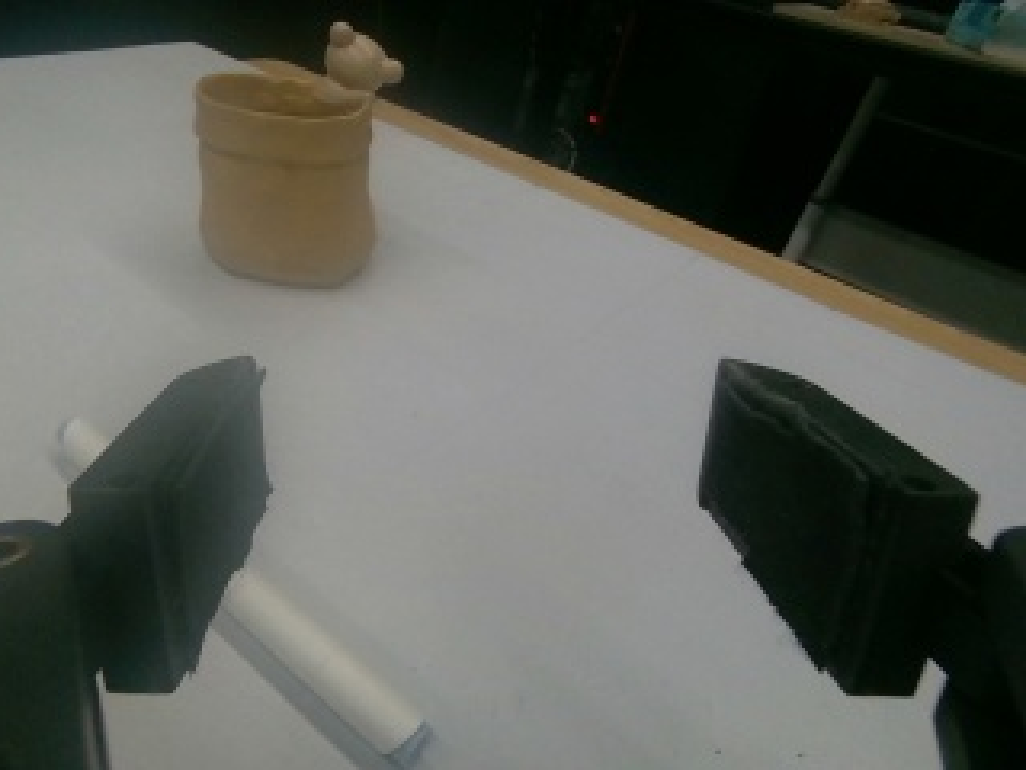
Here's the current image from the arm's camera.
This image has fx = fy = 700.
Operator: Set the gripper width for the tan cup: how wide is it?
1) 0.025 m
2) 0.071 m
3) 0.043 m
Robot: 2)
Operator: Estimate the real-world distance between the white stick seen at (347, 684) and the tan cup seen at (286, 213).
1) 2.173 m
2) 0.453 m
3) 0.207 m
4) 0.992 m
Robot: 3)
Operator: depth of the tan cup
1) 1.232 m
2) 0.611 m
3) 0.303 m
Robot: 3)
